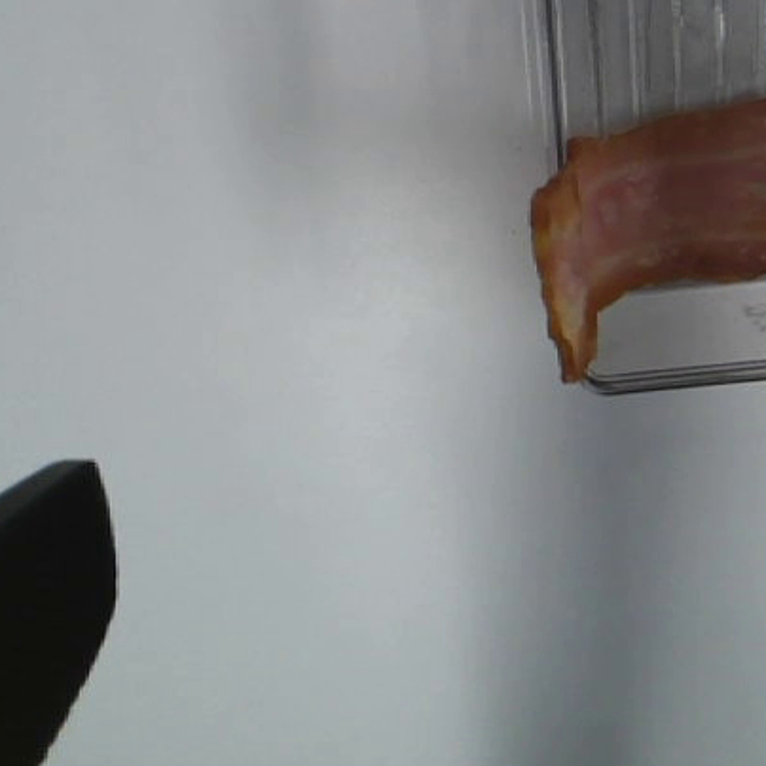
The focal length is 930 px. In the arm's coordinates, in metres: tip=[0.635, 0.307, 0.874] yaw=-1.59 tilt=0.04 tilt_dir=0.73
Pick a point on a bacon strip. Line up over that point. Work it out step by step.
Bacon strip: pixel (700, 194)
Going straight down, the gripper lands at: (492, 217)
Error right in the image ≈ 0.056 m
Error up in the image ≈ 0.009 m
Image right, in the arm's axes = (cos(yaw), sin(yaw)) = (cos(-1.59), sin(-1.59)) = (-0.019, -1.000)
Image up, in the arm's axes = (-sin(yaw), cos(yaw)) = (1.000, -0.019)
Move = error right · image right + error up · image up = 0.056 · (-0.019, -1.000) + 0.009 · (1.000, -0.019) = (0.008, -0.056) m
Goal = tip + move = (0.635, 0.307) + (0.008, -0.056) = (0.643, 0.251) m
Length of the move = √(0.008² + (-0.056)²) = 0.057 m
Lined up before the move (within 0.02 m)? 0.057 ≥ 0.02, so no
